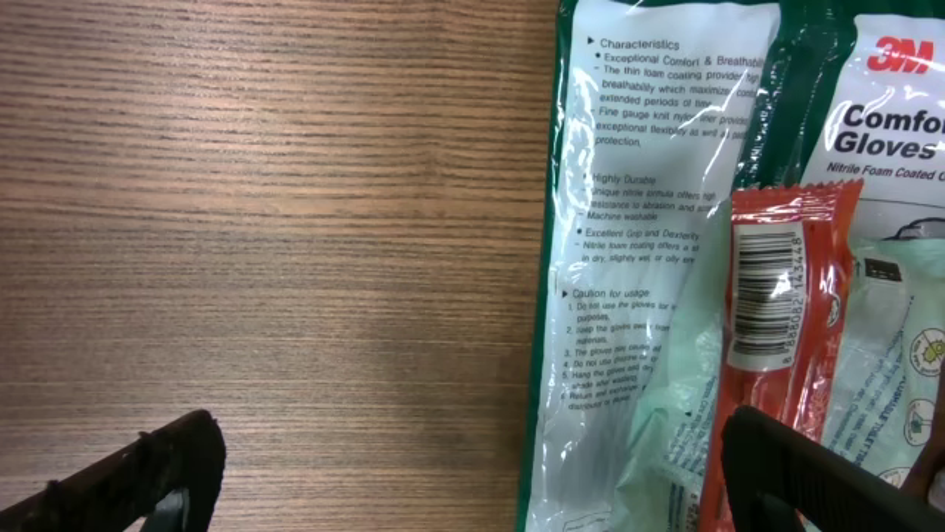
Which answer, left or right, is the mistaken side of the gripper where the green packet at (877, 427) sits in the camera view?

left

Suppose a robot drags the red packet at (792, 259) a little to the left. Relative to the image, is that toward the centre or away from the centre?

toward the centre

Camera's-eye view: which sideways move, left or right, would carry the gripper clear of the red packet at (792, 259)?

left

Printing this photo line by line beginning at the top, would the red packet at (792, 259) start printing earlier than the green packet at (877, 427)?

yes

